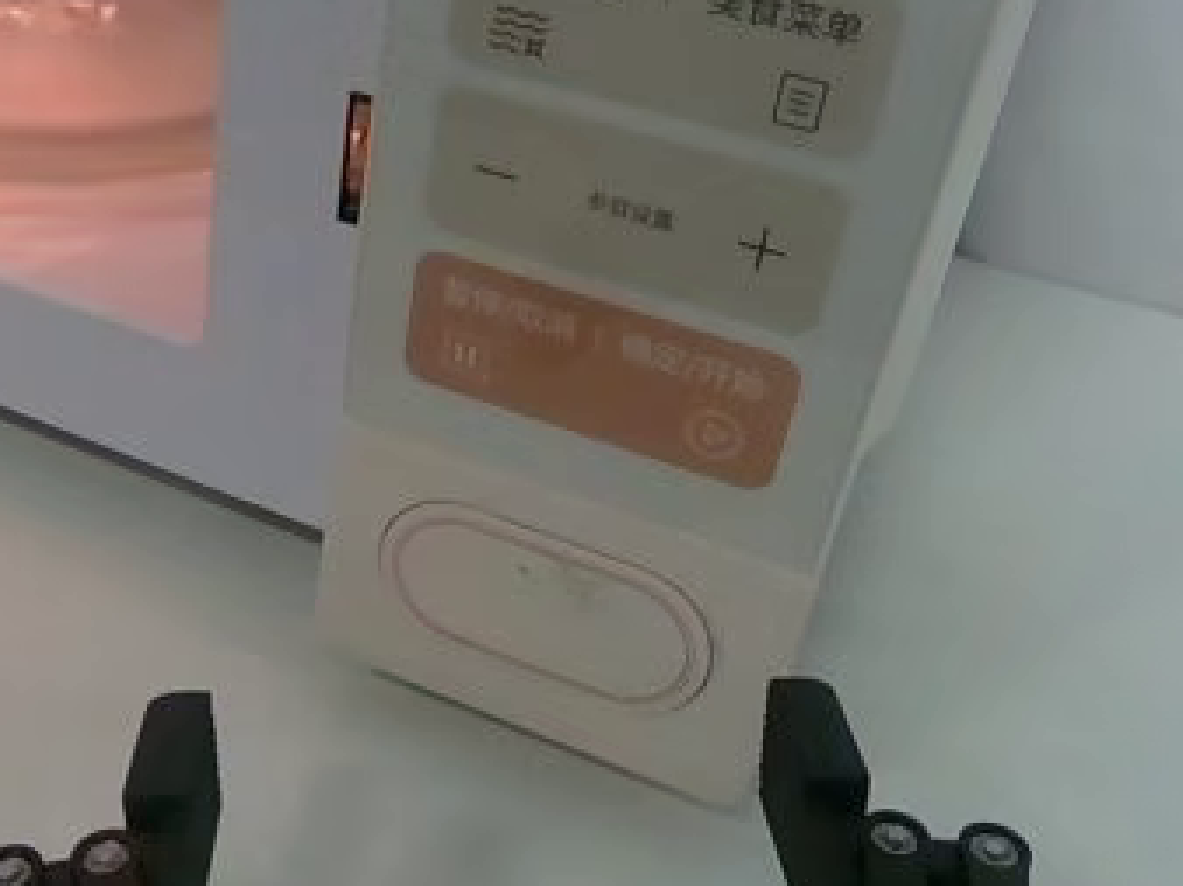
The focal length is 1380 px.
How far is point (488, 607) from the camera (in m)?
0.232
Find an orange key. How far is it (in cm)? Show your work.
Position in the image: (596, 383)
Opposite edges: (411, 313), (789, 429)
Apparent span = sqrt((789 - 411)^2 + (429 - 313)^2) = 395 px
True span ≈ 5.9 cm
Distance from the camera = focal length * true span / apparent span = 1380 * 5.9 / 395 = 20.6 cm
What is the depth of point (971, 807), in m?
0.256
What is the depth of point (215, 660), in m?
0.265
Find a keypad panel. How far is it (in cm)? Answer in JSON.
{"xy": [708, 85], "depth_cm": 18.0}
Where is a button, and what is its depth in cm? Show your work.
Position in the image: (547, 614)
Opposite edges: (387, 546), (704, 667)
Apparent span = sqrt((704 - 387)^2 + (667 - 546)^2) = 339 px
True span ≈ 5.6 cm
Distance from the camera = focal length * true span / apparent span = 1380 * 5.6 / 339 = 22.8 cm
